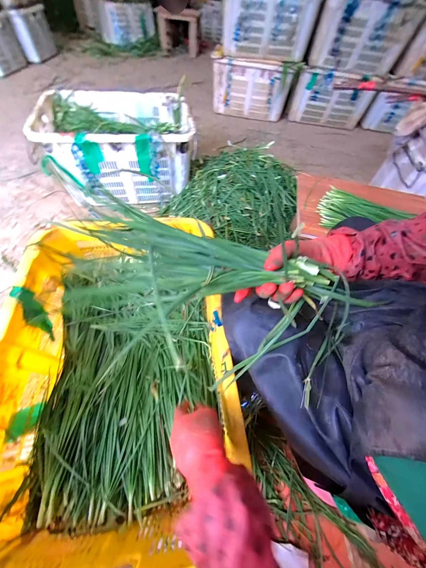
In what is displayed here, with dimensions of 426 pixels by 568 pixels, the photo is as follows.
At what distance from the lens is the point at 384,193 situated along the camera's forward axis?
2.931 ft

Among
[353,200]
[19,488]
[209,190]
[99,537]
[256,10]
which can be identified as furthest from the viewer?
[256,10]

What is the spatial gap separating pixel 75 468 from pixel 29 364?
237mm

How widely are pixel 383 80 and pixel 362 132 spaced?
13.49 inches

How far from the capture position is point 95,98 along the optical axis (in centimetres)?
99.7

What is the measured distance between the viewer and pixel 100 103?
1.02 meters

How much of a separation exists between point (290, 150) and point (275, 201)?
928 millimetres

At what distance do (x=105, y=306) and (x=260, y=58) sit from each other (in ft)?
6.42

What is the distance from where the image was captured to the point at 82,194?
1001 millimetres

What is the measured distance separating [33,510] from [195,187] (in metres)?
1.14

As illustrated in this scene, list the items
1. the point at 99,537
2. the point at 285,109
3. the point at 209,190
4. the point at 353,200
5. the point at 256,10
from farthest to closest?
the point at 285,109, the point at 256,10, the point at 209,190, the point at 353,200, the point at 99,537

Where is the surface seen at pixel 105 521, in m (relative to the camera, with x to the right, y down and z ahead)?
(-0.204, 0.449, 0.388)

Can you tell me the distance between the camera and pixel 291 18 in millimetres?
1286

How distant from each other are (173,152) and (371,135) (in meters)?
1.79

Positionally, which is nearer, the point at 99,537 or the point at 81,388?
the point at 99,537

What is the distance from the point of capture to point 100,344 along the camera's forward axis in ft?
1.90

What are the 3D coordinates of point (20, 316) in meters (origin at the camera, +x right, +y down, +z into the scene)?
(-0.411, 0.070, 0.438)

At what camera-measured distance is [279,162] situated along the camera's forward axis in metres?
1.10

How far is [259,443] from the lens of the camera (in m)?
0.62

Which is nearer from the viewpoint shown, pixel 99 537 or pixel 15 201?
pixel 99 537

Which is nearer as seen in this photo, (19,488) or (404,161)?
(19,488)

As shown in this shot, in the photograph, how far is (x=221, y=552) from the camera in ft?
0.66

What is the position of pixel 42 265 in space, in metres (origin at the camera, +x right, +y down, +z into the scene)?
(-0.422, -0.046, 0.508)
